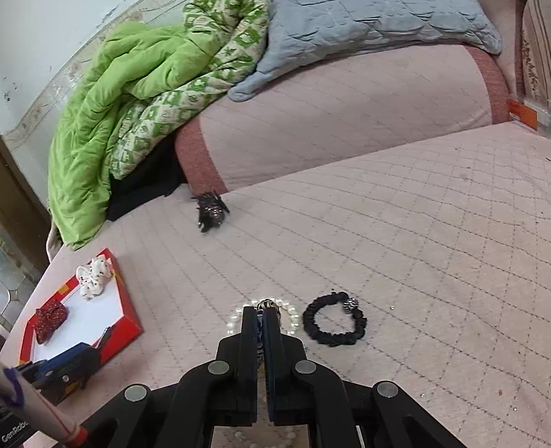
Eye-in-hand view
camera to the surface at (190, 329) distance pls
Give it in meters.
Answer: 0.264 meters
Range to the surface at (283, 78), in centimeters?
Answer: 47.0 centimeters
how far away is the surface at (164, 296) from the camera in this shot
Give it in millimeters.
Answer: 324 millimeters
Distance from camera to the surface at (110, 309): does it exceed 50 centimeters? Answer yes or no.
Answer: no
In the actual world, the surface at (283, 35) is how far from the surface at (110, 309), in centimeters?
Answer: 55.4 centimeters
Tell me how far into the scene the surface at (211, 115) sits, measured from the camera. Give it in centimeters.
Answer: 51.0 centimeters
